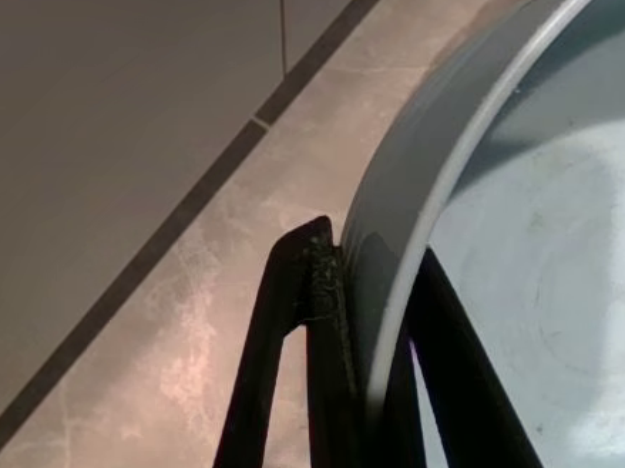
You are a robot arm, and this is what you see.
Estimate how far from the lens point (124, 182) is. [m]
0.565 m
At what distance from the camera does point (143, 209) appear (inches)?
24.3 in
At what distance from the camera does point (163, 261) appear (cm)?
74.4 cm
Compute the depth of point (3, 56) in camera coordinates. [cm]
38.5 cm
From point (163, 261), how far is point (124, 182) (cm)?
18.8 cm
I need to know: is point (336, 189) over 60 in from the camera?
No
